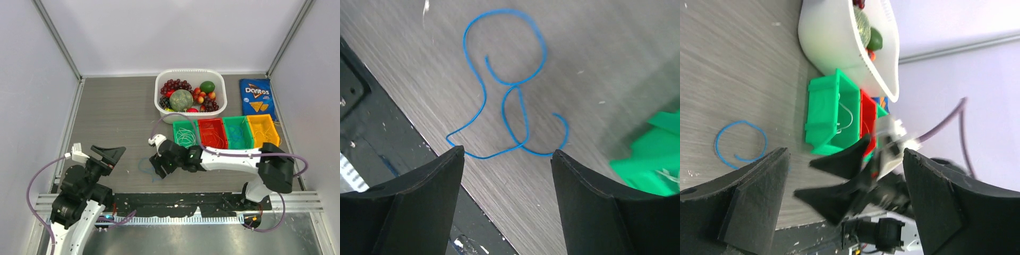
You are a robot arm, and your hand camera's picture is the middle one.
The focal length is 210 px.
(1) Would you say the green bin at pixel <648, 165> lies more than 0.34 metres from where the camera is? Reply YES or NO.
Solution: NO
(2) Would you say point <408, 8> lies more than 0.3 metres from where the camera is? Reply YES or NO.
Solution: NO
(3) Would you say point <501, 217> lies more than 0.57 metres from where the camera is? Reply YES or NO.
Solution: NO
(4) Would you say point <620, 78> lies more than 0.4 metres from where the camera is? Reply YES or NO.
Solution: NO
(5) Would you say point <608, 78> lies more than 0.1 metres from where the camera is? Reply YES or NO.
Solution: YES
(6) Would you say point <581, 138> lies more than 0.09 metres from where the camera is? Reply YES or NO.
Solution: YES
